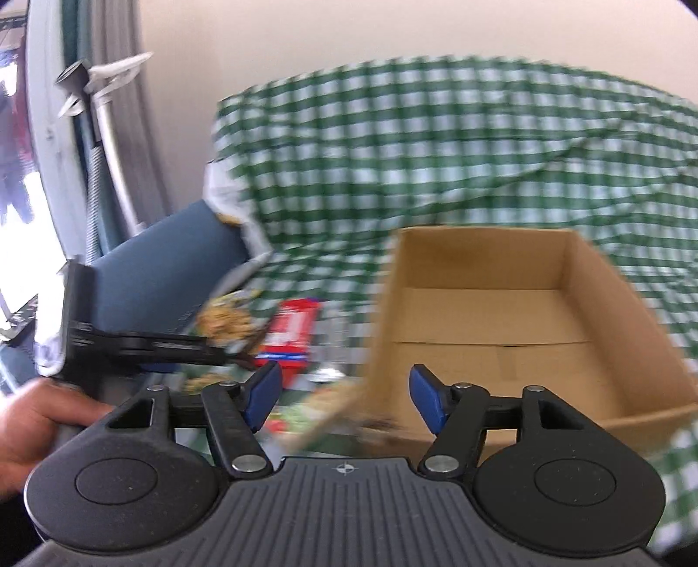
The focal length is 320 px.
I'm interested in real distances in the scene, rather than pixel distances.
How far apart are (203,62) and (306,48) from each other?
0.356m

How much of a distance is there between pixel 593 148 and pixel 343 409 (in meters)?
0.736

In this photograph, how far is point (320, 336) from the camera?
18.98 inches

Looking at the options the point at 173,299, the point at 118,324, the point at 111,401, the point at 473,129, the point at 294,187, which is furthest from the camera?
the point at 294,187

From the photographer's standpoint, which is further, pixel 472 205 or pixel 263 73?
pixel 263 73

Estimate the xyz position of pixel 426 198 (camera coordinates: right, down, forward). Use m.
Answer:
(0.165, -0.192, 0.635)

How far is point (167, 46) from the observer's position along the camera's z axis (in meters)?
0.742

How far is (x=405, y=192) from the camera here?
0.642 metres

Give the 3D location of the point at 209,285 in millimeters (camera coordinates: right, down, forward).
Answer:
(-257, -13, 578)

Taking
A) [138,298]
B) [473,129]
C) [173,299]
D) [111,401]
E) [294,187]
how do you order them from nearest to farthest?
[111,401]
[138,298]
[173,299]
[473,129]
[294,187]

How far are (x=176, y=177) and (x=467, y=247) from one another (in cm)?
100.9

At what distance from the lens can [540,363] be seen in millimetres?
331

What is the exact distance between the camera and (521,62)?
51.9cm

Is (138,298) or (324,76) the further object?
(324,76)

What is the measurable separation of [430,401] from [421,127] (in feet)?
2.172

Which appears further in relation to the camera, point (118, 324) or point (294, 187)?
point (294, 187)

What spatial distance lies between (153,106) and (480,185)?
1.085m

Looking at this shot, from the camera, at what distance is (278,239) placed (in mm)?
757

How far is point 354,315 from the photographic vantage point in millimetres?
520

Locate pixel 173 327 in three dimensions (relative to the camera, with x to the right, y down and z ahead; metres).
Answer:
(-0.282, 0.058, 0.479)

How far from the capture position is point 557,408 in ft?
0.236

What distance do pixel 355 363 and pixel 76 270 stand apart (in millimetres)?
348

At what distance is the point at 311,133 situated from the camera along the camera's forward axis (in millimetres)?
659
